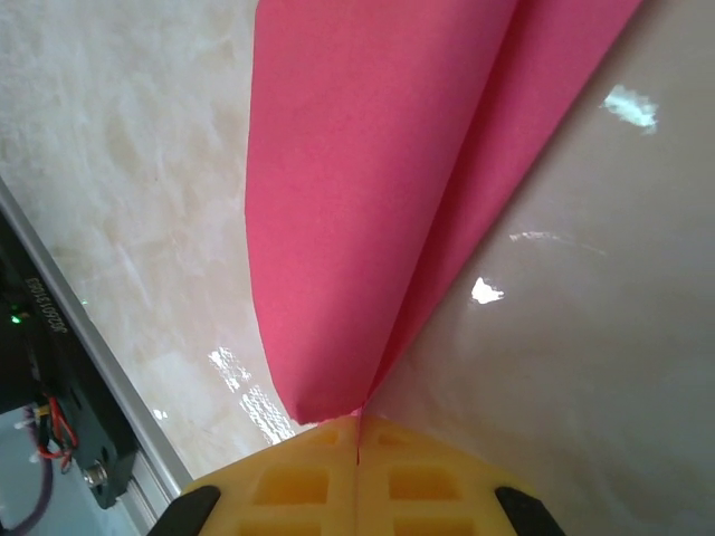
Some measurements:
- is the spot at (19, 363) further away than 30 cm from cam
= No.
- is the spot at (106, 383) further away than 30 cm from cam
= No.
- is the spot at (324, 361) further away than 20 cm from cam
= No.
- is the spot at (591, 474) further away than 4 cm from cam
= Yes.
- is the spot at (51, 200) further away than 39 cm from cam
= No.
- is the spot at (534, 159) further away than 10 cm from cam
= No.
